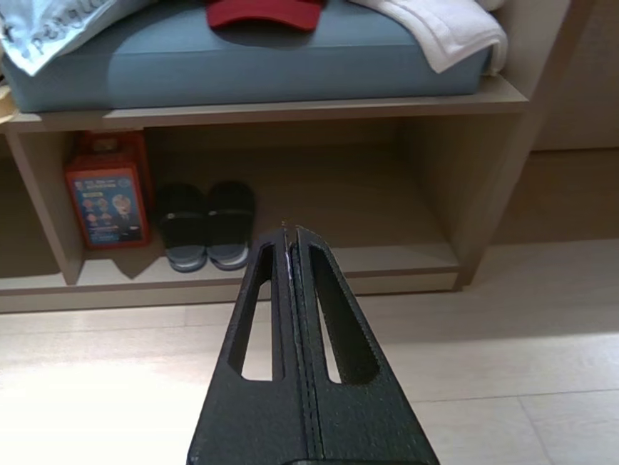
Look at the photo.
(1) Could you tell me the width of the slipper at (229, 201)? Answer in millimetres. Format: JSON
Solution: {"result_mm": 96}
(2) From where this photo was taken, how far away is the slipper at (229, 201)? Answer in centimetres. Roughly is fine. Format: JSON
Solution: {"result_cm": 106}
